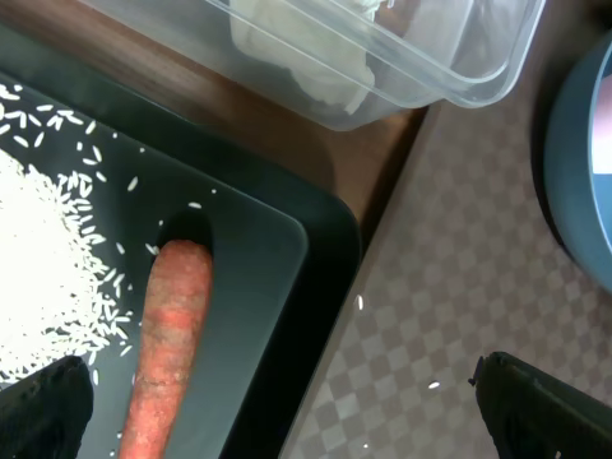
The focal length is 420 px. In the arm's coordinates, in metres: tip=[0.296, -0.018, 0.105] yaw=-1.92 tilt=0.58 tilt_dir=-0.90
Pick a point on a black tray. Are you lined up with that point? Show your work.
Black tray: at (284, 240)
Where the gripper would land: (211, 312)
Error right in the picture ≈ 0.042 m
Error up in the picture ≈ 0.032 m
Picture right, in the arm's axes = (cos(yaw), sin(yaw)) = (cos(-1.92), sin(-1.92)) = (-0.342, -0.940)
Picture up, in the arm's axes = (-sin(yaw), cos(yaw)) = (0.940, -0.342)
Move = error right × picture right + error up × picture up = 0.042 × (-0.342, -0.940) + 0.032 × (0.940, -0.342) = (0.016, -0.050) m
Target = tip + move = (0.296, -0.018) + (0.016, -0.050) = (0.312, -0.068) m
Length of the move = √(0.016² + (-0.050)²) = 0.052 m
Lined up (within 0.02 m)? 0.052 ≥ 0.02, so no
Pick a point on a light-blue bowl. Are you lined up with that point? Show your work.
Light-blue bowl: at (593, 198)
Where the gripper would land: (211, 312)
Error right in the picture ≈ 0.197 m
Error up in the picture ≈ 0.057 m
Picture right, in the arm's axes = (cos(yaw), sin(yaw)) = (cos(-1.92), sin(-1.92)) = (-0.342, -0.940)
Picture up, in the arm's axes = (-sin(yaw), cos(yaw)) = (0.940, -0.342)
Move = error right × picture right + error up × picture up = 0.197 × (-0.342, -0.940) + 0.057 × (0.940, -0.342) = (-0.014, -0.205) m
Target = tip + move = (0.296, -0.018) + (-0.014, -0.205) = (0.282, -0.223) m
Length of the move = √((-0.014)² + (-0.205)²) = 0.205 m
Lined up (within 0.02 m)? 0.205 ≥ 0.02, so no
